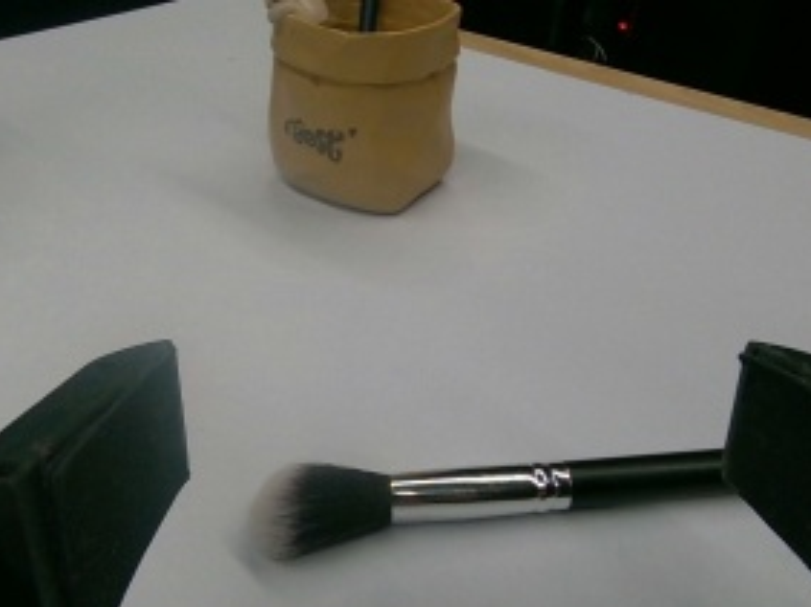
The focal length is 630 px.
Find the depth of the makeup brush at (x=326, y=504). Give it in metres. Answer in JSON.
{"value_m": 0.148}
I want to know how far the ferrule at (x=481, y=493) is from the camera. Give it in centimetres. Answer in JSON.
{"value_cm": 15.4}
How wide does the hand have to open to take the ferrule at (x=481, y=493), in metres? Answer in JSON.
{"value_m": 0.011}
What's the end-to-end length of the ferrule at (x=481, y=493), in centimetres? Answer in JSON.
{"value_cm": 4.5}
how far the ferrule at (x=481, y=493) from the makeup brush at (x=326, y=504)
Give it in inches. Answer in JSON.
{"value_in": 1.5}
